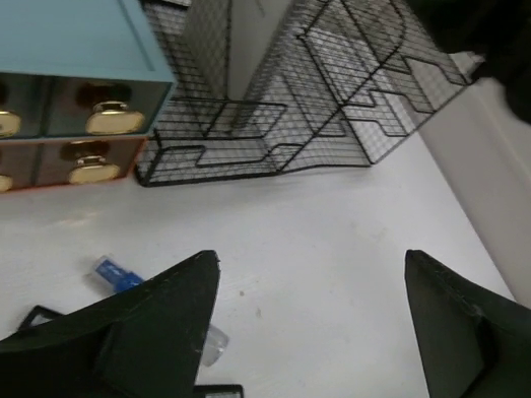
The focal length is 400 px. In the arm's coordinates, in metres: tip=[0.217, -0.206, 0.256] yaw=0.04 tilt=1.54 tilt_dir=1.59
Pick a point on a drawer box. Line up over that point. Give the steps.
Drawer box: pixel (78, 31)
Where the gripper would land: (128, 392)
Offset right in the image ≈ -0.125 m
Offset up in the image ≈ 0.191 m
Image right, in the arm's axes = (cos(yaw), sin(yaw)) = (cos(0.04), sin(0.04)) = (0.999, 0.040)
Image up, in the arm's axes = (-sin(yaw), cos(yaw)) = (-0.040, 0.999)
Move = offset right * image right + offset up * image up = -0.125 * (0.999, 0.040) + 0.191 * (-0.040, 0.999) = (-0.133, 0.186) m
New position = tip + move = (0.217, -0.206) + (-0.133, 0.186) = (0.084, -0.020) m
Distance to move = sqrt((-0.133)^2 + 0.186^2) = 0.229 m
Lined up before the move (within 0.02 m)? 0.229 >= 0.02, so no
